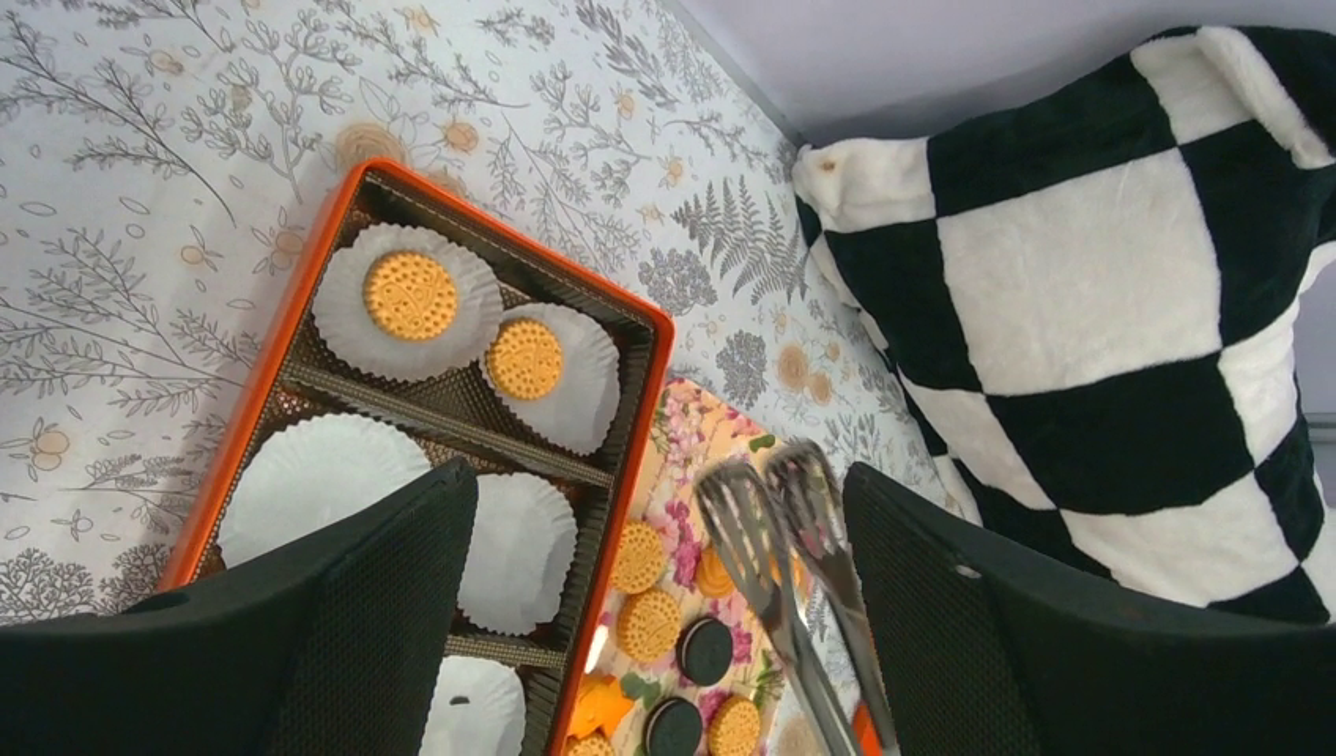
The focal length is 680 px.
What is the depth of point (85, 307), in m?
0.289
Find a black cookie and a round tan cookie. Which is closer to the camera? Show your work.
Black cookie: pixel (708, 638), depth ≈ 48.3 cm
Round tan cookie: pixel (526, 347), depth ≈ 40.4 cm
Comparison: 40.4 < 48.3
Closer to the camera: round tan cookie
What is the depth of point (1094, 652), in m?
0.063
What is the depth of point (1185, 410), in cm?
49.6
